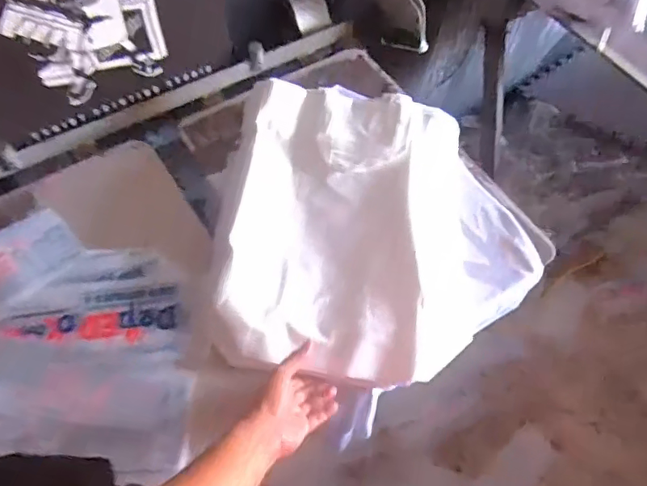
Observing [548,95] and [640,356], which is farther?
[548,95]

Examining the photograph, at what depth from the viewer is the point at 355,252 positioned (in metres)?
0.766

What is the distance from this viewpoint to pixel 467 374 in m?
1.440

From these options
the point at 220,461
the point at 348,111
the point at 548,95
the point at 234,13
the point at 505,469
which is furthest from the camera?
the point at 548,95

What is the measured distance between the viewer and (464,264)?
2.565 feet

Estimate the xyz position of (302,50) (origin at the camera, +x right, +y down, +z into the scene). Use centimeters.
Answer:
(-4.1, -37.8, 101.9)

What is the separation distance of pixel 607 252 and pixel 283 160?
1.369 meters

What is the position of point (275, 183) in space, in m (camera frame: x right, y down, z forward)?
(-0.075, -0.092, 0.808)

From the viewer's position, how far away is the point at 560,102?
186.9 cm

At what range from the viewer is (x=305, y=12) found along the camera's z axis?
3.330ft

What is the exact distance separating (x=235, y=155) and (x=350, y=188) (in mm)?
208

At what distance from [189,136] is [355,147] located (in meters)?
0.291

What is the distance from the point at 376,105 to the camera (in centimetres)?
88.0

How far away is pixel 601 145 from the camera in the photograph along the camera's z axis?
164.7cm

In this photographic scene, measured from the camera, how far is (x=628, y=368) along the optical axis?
5.336 ft

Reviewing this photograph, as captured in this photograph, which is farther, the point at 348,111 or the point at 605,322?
the point at 605,322

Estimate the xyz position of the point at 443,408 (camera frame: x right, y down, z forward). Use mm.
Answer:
(331, 454, 1427)

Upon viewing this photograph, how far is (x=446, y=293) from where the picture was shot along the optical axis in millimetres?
744

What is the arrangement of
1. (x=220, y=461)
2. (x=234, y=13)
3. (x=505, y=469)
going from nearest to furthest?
1. (x=220, y=461)
2. (x=234, y=13)
3. (x=505, y=469)

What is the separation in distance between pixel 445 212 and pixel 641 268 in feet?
4.088

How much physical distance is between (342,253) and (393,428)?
32.56 inches

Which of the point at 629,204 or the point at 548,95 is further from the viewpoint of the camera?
the point at 548,95

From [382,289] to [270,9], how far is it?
0.610 metres
